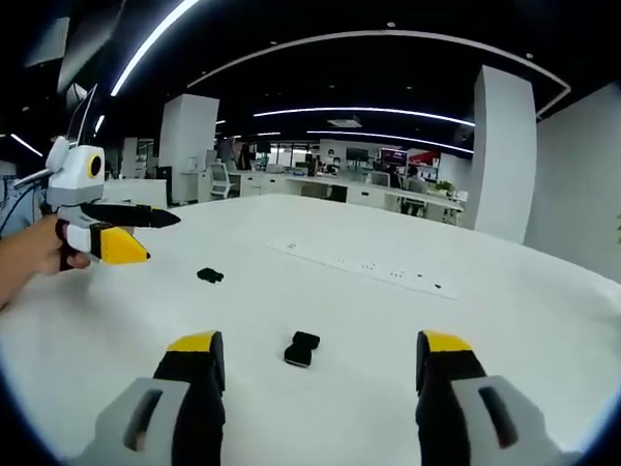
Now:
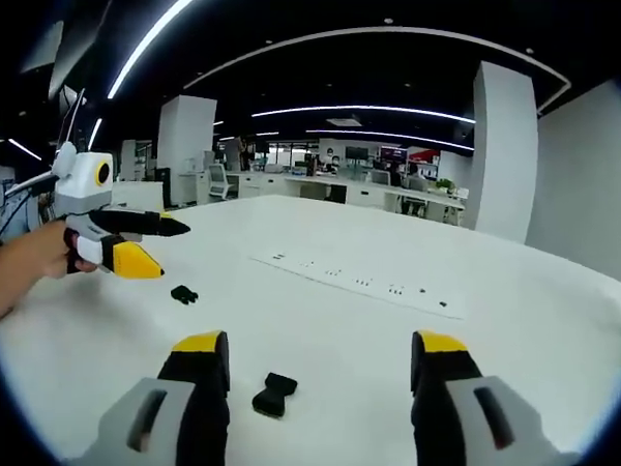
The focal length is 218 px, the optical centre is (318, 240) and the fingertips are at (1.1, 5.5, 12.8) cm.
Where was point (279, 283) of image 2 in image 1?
[290, 267]
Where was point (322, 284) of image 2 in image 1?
[330, 267]
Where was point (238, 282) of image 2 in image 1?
[256, 265]
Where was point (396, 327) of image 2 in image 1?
[397, 310]
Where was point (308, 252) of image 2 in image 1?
[317, 242]
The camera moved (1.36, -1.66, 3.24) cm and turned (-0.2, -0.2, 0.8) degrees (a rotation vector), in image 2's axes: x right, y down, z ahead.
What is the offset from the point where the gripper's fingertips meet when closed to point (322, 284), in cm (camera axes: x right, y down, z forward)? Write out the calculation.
In image 1: (330, 267)
Lens distortion: small
With the camera's turn undone = (330, 267) rotated by (0.2, 0.2, -0.8) degrees = (331, 266)
Shift in y = 266 − 284 = -18 px
Pixels from centre = 266 − 240 = 26 px
Depth = (focal length × move down − pixels from centre × move ahead) ÷ shift = (218 × (-1.66) − 26 × 3.24) ÷ (-18) = (-361.88 − 84.24) ÷ (-18) = -446.12 ÷ (-18) = 24.8 cm
Right of the camera = (x − centre x) × depth ÷ focal length = (322 − 318) × 24.8 ÷ 218 = 0.5 cm
Down from the camera = (y − centre y) × depth ÷ focal length = (284 − 240) × 24.8 ÷ 218 = 5.0 cm
Offset = (right, down, depth) − fingertips = (0.5, 5.0, 24.8) − (1.1, 5.5, 12.8) = (-0.6, -0.5, 12.0) cm
Would the fingertips close on that exact spot? no
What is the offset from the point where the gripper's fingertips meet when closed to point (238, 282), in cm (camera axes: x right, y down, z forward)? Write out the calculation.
In image 1: (256, 265)
Lens distortion: too large to triangulate
Estimated depth ≈ 23.9 cm
Right of the camera ≈ -9.3 cm
Down from the camera ≈ 4.9 cm
Offset = (right, down, depth) − fingertips = (-9.3, 4.9, 23.9) − (1.1, 5.5, 12.8) = (-10.4, -0.6, 11.1) cm
Would the fingertips close on that exact spot? no
